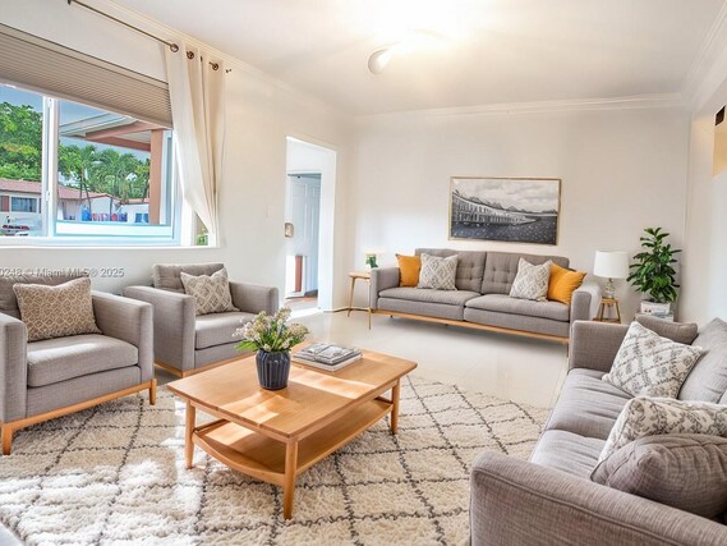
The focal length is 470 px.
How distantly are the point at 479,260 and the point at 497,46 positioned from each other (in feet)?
7.93

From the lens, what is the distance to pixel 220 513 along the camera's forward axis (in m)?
1.83

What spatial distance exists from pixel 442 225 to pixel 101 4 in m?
4.03

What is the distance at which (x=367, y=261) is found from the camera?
621 cm

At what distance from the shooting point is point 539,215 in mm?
5387

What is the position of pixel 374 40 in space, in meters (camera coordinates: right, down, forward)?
(0.09, -1.83, 3.73)

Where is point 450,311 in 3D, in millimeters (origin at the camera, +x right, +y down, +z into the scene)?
(907, 398, 4918)

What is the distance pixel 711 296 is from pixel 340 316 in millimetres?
3864

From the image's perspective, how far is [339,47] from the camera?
12.9ft

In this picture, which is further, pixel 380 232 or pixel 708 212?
pixel 380 232

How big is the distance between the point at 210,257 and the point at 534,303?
121 inches

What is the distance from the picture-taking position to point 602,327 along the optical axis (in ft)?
8.62

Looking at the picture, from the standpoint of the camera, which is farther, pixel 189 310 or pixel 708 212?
pixel 708 212

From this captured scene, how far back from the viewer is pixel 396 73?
452cm

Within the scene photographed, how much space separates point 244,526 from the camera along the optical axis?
5.77ft

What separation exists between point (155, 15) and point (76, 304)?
2.21m

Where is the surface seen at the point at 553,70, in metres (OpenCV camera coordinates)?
(1.72, -1.82, 4.23)

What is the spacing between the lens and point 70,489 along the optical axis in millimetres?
1967

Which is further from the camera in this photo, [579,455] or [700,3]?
[700,3]

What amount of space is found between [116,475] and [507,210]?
4724 mm

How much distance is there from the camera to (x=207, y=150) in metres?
4.15

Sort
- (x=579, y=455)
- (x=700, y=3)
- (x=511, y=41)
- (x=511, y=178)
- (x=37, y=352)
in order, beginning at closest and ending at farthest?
(x=579, y=455), (x=37, y=352), (x=700, y=3), (x=511, y=41), (x=511, y=178)

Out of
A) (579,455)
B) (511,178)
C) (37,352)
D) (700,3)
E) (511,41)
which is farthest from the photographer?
(511,178)
